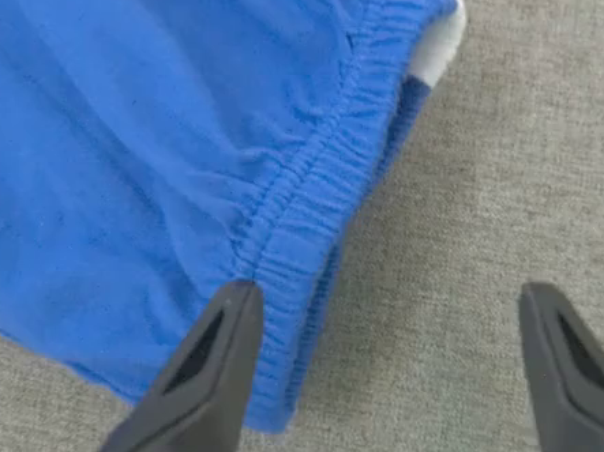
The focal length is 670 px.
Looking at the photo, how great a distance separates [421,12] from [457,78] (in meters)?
0.042

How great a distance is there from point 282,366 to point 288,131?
0.053 metres

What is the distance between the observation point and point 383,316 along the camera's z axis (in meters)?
0.168

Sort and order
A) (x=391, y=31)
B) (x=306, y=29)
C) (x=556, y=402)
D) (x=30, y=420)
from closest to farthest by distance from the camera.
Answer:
(x=556, y=402)
(x=391, y=31)
(x=306, y=29)
(x=30, y=420)

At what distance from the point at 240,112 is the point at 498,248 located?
0.071 meters

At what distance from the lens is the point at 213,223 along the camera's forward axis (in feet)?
0.502

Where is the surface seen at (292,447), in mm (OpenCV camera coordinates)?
(-2, 55, 168)

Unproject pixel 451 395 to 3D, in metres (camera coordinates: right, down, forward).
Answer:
(0.037, 0.042, 0.163)

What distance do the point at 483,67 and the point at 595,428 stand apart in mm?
118

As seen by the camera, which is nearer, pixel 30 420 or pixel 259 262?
pixel 259 262

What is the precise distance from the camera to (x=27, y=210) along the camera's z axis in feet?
0.573

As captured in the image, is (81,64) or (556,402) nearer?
(556,402)

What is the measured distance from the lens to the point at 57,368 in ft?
0.587

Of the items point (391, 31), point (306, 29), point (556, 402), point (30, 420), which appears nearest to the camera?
point (556, 402)

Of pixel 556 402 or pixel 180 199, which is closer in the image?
pixel 556 402

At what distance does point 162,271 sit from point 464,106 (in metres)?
0.086

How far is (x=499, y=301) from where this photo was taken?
163 millimetres

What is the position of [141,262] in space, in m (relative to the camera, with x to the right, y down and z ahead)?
(-0.037, 0.009, 0.166)

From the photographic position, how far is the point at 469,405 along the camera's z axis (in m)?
0.162

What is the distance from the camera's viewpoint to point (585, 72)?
0.170 metres

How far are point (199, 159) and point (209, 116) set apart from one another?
0.010 metres

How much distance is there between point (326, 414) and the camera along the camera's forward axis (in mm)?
168

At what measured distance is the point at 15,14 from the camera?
179 millimetres
